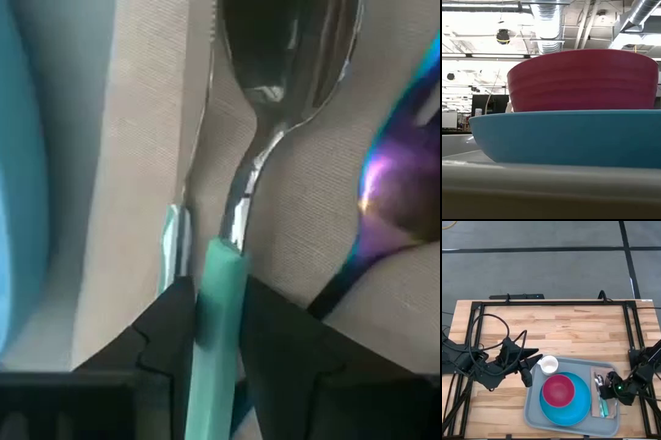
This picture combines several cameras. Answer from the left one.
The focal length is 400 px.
Do we move right or left to line up with the teal-handled spoon at pixel (285,49)? Right.
Is it an upward or downward move in the gripper's image to point at the teal-handled spoon at pixel (285,49)? Up.
State the lateral offset of the beige napkin at pixel (150,145) with respect to the gripper tips. (Unit: centimetres) Left 1.8 cm.
Give me the range from the camera to the teal-handled spoon at pixel (285,49). (Unit: centimetres) Roughly 7.7 cm.
Along the approach direction, how far must the gripper still advance to reach the beige napkin at pixel (150,145) in centimetres? Roughly 0.9 cm.
Tell me the horizontal and vertical moves to align the end effector with the iridescent fork at pixel (431,159). (Unit: centimetres) Right 3.3 cm, up 4.2 cm.
